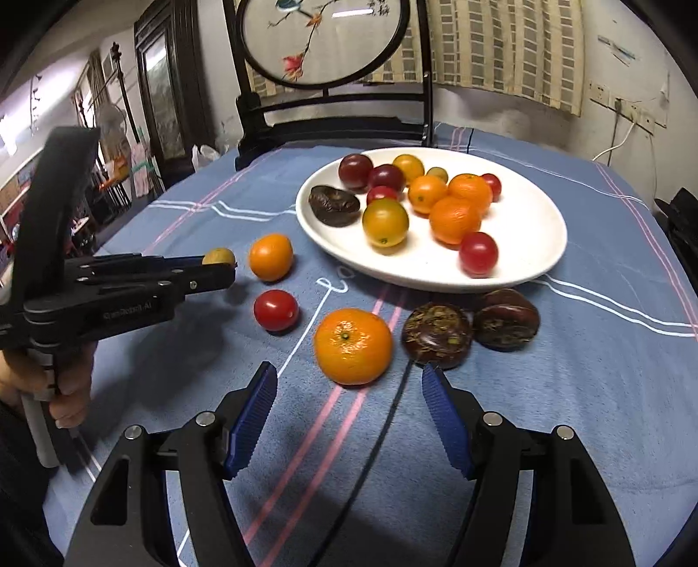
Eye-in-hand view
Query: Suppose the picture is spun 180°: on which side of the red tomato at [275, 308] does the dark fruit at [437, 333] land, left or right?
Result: left
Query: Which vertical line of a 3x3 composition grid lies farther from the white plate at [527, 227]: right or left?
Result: left
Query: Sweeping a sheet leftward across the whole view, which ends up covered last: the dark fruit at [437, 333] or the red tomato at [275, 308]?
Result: the red tomato
